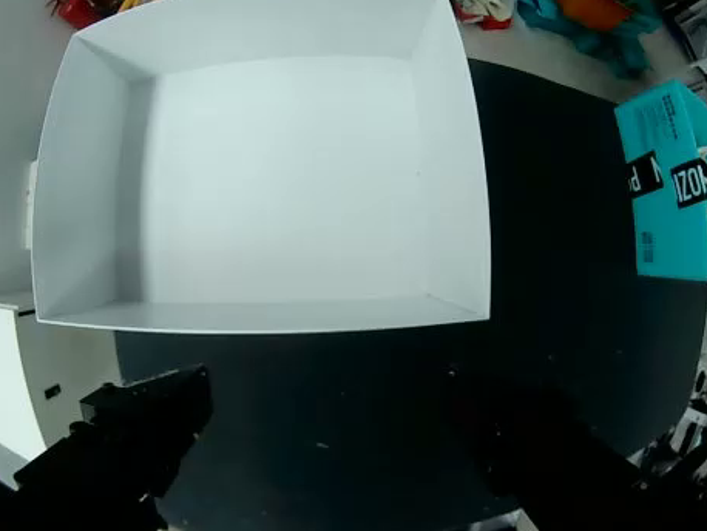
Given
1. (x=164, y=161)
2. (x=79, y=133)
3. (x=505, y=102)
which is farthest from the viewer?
(x=505, y=102)

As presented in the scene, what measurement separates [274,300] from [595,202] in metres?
0.46

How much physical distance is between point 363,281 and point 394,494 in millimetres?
297

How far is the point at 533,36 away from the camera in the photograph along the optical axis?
3.599ft

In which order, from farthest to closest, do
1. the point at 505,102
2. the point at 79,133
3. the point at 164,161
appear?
the point at 505,102, the point at 164,161, the point at 79,133

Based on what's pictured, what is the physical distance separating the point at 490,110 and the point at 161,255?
1.439ft

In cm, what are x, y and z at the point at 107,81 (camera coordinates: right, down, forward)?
(-29.0, -22.2, 26.0)

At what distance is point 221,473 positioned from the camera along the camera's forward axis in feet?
1.11

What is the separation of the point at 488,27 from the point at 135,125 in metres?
1.45

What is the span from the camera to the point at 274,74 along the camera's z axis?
1.084 ft

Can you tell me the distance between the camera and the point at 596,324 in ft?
1.26

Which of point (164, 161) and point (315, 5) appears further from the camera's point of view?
point (164, 161)

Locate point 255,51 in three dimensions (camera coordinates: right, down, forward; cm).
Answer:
(-11.0, -25.1, 31.0)

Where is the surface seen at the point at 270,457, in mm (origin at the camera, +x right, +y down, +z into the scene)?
(-97, 239, 345)

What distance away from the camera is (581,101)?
37.4 centimetres

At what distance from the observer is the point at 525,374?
1.222 ft

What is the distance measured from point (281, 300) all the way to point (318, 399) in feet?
0.40

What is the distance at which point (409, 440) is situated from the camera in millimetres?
359

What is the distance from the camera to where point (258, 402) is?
34.2cm

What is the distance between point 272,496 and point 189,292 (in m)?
0.29

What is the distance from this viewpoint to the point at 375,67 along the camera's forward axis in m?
0.34

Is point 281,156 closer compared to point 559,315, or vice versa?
point 281,156

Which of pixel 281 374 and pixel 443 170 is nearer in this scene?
pixel 443 170
